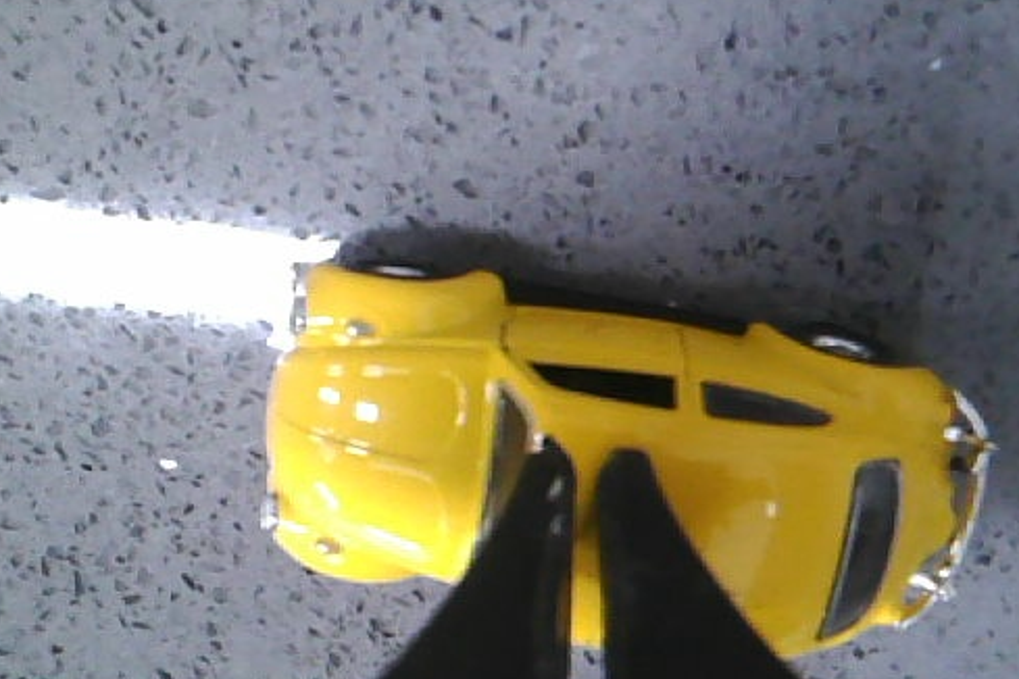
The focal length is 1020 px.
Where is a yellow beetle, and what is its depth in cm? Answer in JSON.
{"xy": [824, 469], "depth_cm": 13.3}
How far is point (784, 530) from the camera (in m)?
0.130
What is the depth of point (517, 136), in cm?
15.9
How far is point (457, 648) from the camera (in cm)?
7.6
